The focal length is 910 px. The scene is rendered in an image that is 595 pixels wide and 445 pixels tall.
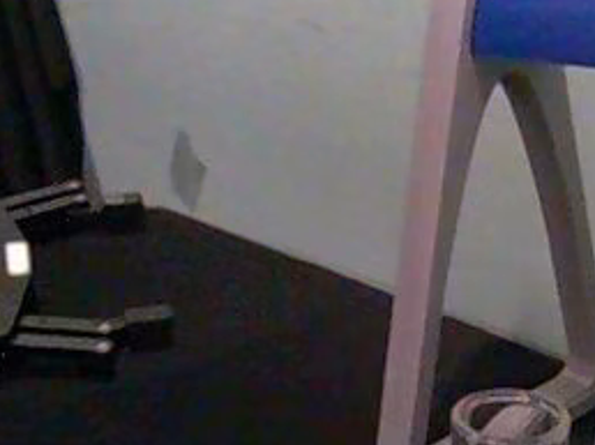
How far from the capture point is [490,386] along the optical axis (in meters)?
0.514

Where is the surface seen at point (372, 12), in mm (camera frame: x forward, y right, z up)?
(610, 50, 134)

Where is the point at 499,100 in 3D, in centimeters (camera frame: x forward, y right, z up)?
(53.7, 11.9, 7.2)

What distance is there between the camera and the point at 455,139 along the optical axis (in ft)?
1.228

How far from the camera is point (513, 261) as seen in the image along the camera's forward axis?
556 millimetres

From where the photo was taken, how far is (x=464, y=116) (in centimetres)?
37.6

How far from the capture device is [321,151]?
69.9cm

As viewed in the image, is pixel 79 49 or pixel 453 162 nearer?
pixel 453 162

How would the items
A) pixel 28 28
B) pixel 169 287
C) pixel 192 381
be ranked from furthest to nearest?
pixel 28 28 > pixel 169 287 > pixel 192 381

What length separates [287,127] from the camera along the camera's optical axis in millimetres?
728

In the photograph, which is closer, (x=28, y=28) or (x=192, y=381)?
(x=192, y=381)

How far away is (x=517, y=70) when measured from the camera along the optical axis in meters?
0.388

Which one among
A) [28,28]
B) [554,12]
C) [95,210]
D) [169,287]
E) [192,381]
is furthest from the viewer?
[28,28]

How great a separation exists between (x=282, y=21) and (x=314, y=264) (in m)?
0.185

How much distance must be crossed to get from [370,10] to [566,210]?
0.776 feet

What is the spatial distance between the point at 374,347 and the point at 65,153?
1.820ft

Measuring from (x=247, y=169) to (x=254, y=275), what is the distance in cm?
10.8

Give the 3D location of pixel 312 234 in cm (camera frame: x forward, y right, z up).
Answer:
(73.8, 1.3, -1.0)

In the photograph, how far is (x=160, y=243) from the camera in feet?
2.714

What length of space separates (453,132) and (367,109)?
271 millimetres

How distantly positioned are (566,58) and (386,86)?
291mm

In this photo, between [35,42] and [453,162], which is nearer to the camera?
[453,162]

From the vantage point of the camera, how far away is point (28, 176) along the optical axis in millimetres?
1015
